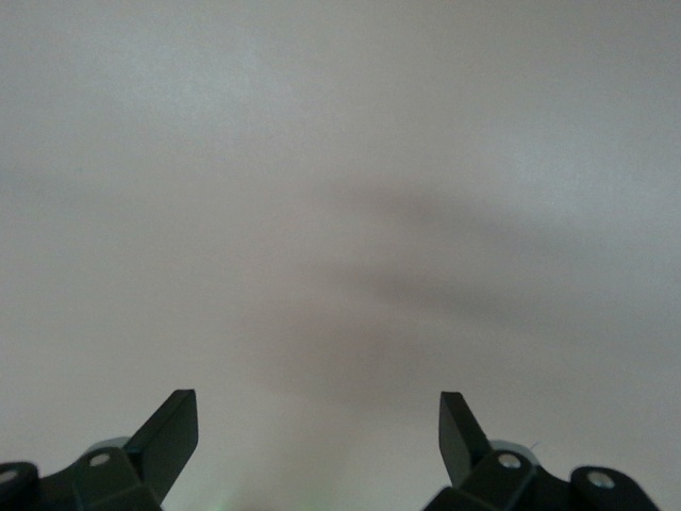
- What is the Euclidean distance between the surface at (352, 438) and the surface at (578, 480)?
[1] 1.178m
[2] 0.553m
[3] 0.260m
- 2
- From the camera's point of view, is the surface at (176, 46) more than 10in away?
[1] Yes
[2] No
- 1
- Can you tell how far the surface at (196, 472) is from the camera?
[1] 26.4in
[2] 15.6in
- 1
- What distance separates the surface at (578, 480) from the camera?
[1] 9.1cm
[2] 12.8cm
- 1
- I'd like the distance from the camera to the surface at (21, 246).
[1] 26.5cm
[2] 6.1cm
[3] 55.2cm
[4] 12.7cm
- 3
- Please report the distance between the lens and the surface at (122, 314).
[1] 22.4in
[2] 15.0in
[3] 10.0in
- 1
